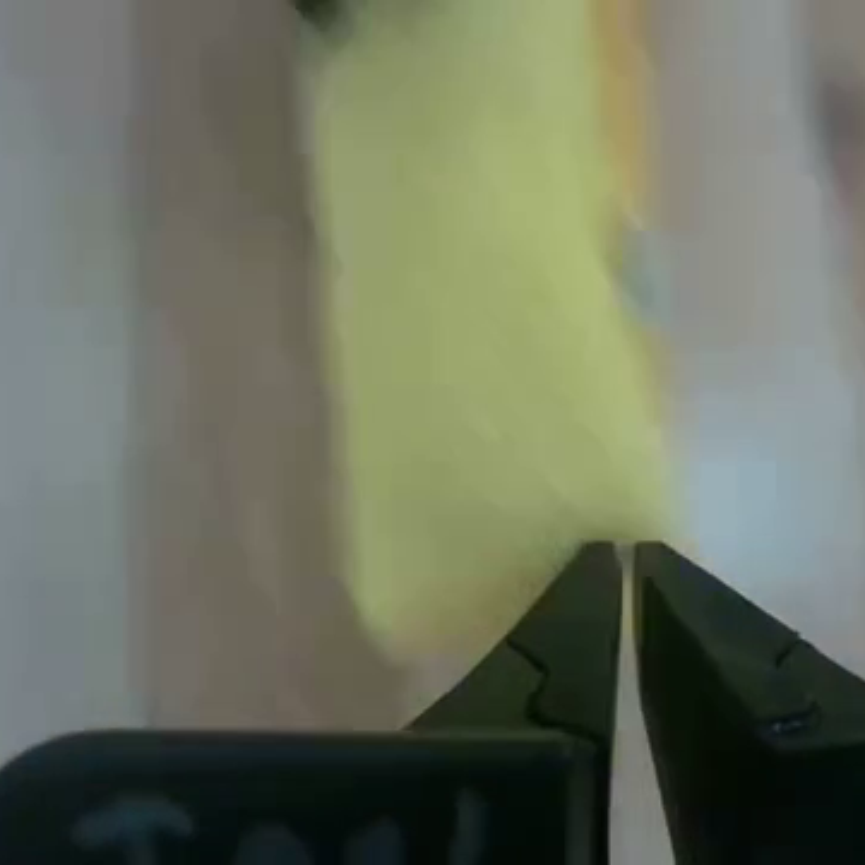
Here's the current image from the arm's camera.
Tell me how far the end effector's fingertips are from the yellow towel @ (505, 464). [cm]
Close to 3.5 cm.
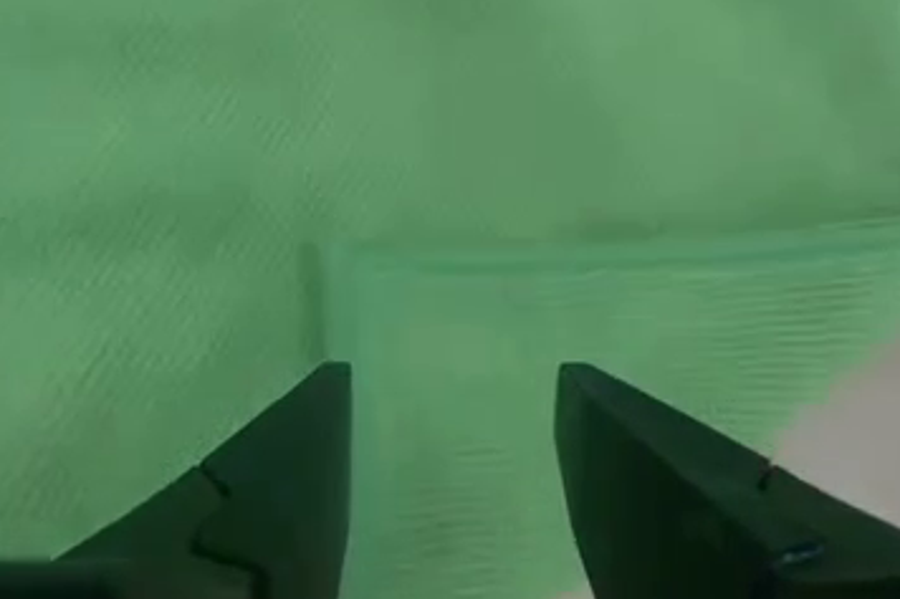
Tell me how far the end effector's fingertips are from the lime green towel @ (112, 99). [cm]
Close to 8.0 cm.
